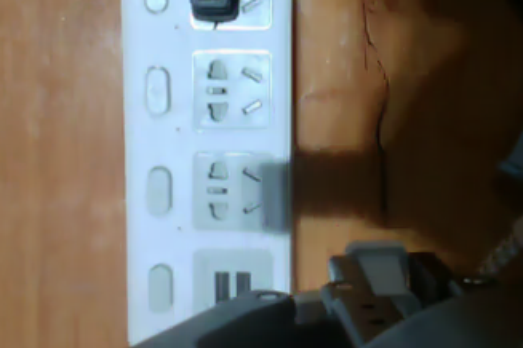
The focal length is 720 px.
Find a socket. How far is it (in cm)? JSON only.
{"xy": [229, 72], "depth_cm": 28.9}
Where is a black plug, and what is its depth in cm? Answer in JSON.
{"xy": [215, 0], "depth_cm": 28.4}
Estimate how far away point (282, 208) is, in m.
0.298
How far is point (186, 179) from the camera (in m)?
0.296
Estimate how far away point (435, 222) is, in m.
0.329
